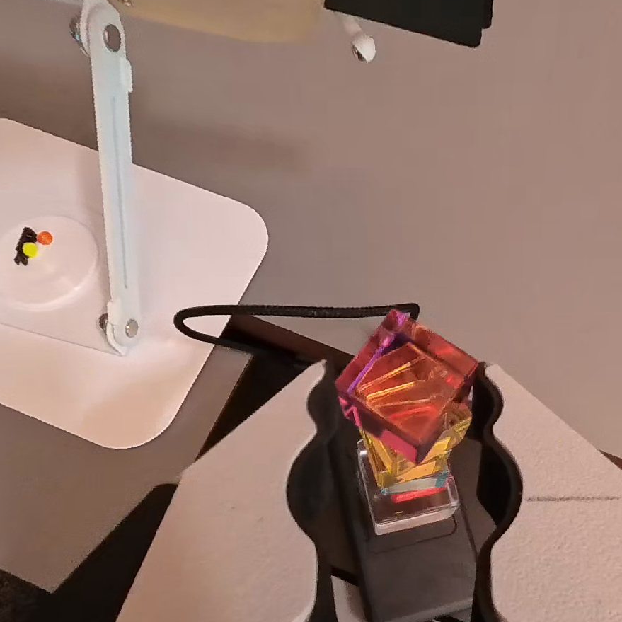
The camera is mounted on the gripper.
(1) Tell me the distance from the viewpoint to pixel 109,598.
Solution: 7.5 centimeters
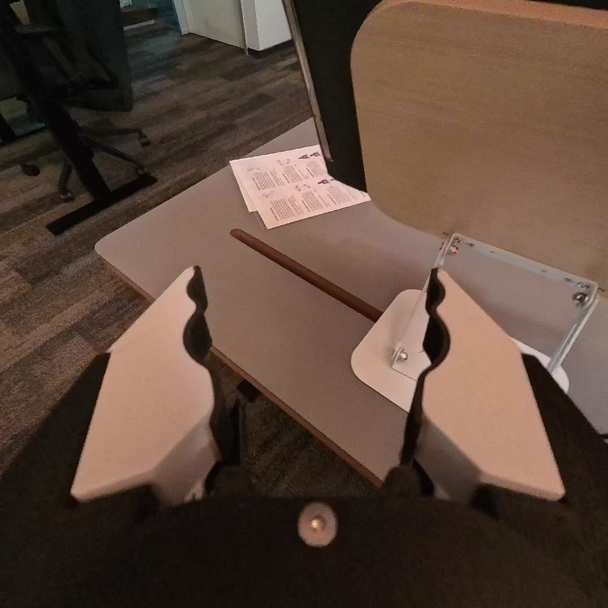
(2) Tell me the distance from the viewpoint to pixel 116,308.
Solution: 135.2 centimeters
